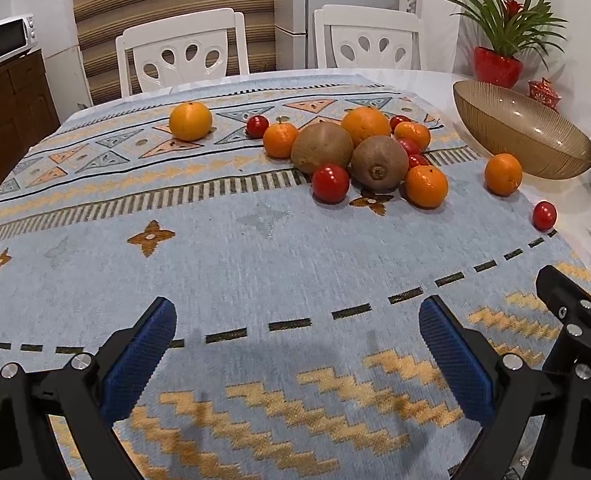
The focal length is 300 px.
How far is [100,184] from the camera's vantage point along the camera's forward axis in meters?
0.287

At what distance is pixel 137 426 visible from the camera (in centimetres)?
12.5

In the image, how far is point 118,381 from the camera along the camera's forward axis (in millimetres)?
65

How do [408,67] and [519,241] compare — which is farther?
[408,67]

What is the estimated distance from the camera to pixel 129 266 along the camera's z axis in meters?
0.208

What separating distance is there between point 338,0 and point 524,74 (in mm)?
801

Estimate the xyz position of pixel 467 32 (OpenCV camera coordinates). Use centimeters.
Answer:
(52.2, -61.1, 61.6)

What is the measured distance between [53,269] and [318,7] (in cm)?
127.7

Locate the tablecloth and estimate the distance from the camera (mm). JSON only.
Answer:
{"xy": [247, 254], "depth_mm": 219}

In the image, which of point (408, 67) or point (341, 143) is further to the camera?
point (408, 67)

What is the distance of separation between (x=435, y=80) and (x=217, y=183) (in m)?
0.648

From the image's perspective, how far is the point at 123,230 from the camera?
0.235 meters

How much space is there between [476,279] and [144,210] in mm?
291

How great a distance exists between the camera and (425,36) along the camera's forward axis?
761 millimetres

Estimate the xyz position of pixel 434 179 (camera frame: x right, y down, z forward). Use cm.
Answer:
(12.3, -5.2, 23.8)

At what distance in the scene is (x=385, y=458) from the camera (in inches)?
4.66

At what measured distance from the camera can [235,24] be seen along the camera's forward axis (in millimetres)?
627

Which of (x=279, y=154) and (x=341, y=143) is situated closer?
(x=341, y=143)
